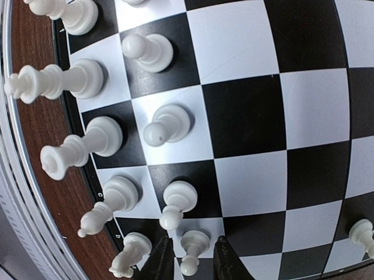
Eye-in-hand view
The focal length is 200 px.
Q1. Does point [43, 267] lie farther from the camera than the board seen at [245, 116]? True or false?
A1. True.

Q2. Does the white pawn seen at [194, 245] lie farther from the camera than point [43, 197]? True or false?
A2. False.

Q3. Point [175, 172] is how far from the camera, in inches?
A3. 3.5 inches or so.

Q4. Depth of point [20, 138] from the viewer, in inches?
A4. The camera is 5.2 inches from point [20, 138].

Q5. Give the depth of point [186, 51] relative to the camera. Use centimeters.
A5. 7.4 centimeters from the camera.

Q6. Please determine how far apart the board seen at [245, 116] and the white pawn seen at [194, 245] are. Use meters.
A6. Approximately 0.068 meters.

